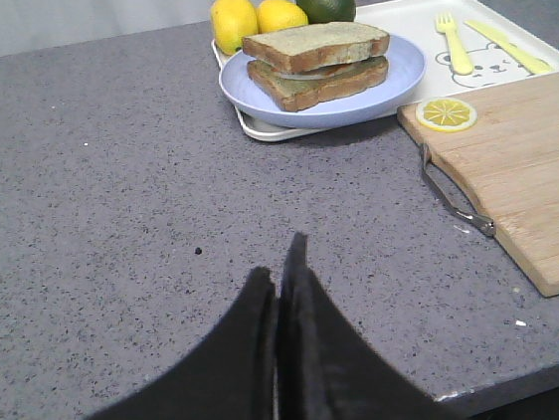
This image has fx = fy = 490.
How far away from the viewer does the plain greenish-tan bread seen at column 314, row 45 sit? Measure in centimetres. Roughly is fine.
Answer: It's about 48 cm away.
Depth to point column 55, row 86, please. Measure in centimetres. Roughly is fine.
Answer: Looks like 62 cm.
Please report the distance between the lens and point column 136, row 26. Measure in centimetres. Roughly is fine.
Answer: Looks like 72 cm.
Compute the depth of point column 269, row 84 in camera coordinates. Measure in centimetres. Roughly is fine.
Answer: 52 cm, roughly.
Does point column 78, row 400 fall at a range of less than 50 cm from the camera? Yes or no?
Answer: Yes
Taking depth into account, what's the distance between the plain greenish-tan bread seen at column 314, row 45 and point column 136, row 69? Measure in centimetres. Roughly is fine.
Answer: Around 27 cm.
